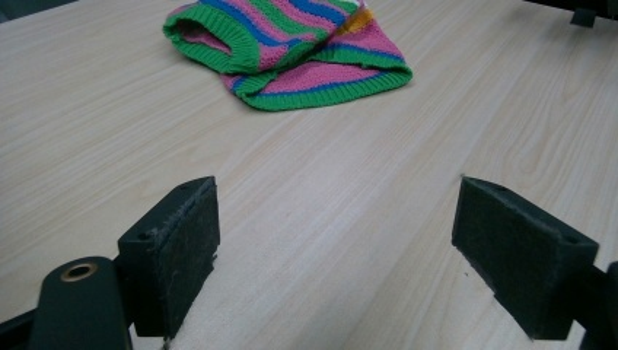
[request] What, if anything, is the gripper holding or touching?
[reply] Nothing.
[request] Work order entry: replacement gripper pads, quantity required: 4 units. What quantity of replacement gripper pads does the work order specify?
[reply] 4 units.
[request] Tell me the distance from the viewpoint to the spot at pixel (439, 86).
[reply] 10.8in.
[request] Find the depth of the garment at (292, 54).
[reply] I'd estimate 10.6in.
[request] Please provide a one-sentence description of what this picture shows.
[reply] A striped knitted item in green, pink and blue lies folded on a light wood-grain surface, with two black gripper fingers in the foreground.
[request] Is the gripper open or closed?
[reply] It is open.
